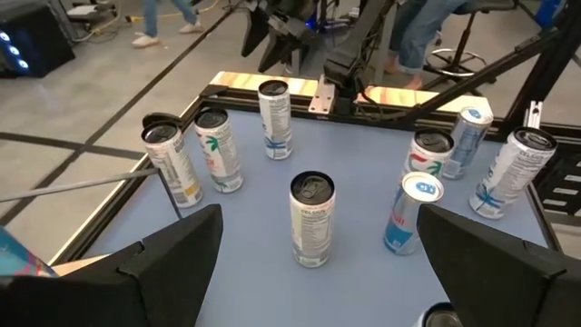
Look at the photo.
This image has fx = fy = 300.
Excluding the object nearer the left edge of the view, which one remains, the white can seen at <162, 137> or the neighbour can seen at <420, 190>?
The neighbour can.
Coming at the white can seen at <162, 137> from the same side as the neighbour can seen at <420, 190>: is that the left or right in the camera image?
Right.
